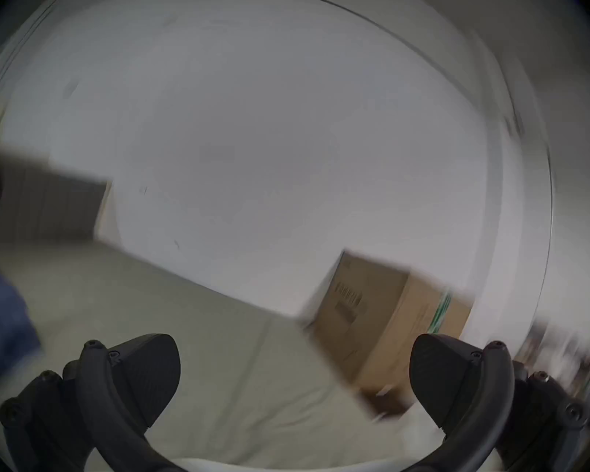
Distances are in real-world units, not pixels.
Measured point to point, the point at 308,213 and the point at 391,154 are 72.8 centimeters apart.
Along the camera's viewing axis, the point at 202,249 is 106.1 centimeters out.
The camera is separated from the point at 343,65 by 116.2 centimeters.
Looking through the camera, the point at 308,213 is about 116.4 centimeters away.
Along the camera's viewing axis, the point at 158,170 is 98.7 centimeters out.
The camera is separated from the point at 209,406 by 34.0 centimeters.
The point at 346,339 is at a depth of 80.8 centimeters.
